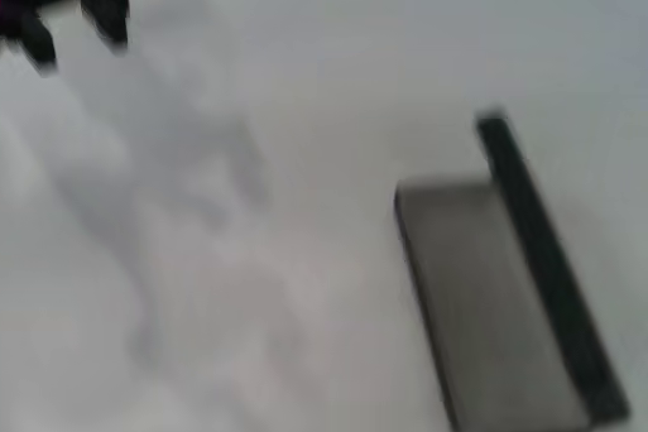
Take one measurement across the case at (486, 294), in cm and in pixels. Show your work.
True size ~ 8.5 cm
Edges: (424, 321), (566, 261)
Size in pixels = sqrt((566 - 424)**2 + (321 - 261)**2) = 154 px
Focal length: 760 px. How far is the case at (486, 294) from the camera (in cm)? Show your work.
Depth = focal length * true size / size in pixels = 760 * 8.5 / 154 = 41.9 cm
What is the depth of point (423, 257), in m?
0.445
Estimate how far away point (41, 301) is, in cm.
44.6
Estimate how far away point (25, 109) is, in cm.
55.7
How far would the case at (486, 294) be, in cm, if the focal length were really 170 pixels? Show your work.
Depth = focal length * true size / size in pixels = 170 * 8.5 / 154 = 9.4 cm
